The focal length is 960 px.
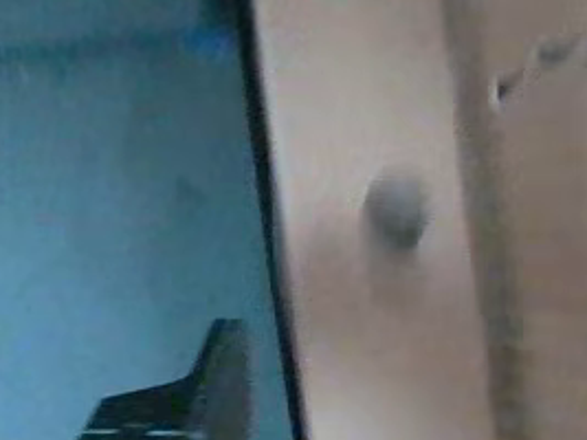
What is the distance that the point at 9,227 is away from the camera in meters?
0.272

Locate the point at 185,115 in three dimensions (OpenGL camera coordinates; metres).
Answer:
(-0.029, 0.028, -0.275)

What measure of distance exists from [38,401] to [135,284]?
4.2 centimetres

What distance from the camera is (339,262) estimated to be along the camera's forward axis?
0.266 m

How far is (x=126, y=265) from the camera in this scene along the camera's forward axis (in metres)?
0.275

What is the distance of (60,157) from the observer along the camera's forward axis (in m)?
0.272

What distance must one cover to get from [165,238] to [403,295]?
68 millimetres

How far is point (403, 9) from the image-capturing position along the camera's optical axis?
264 millimetres

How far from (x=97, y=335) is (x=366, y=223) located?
81 mm

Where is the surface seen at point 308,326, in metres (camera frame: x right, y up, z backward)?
(0.005, -0.030, -0.266)

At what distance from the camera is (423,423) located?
0.875 feet

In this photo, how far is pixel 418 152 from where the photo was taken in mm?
265

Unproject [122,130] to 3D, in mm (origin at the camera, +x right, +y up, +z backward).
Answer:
(-46, 24, -274)

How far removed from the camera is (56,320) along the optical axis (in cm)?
27.4

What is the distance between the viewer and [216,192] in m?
0.278
